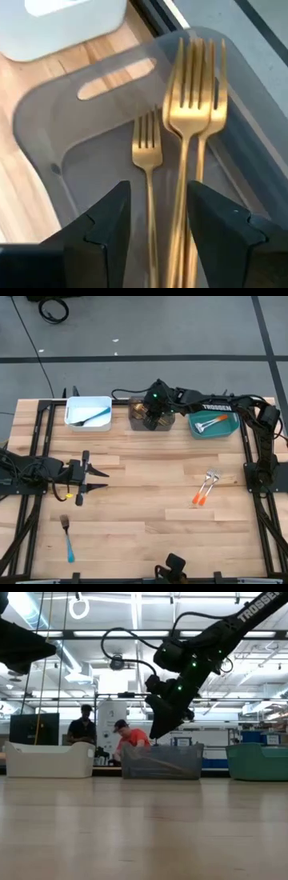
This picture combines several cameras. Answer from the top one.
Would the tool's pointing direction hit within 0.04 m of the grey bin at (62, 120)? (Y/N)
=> N
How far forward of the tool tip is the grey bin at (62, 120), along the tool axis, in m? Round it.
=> 0.12 m
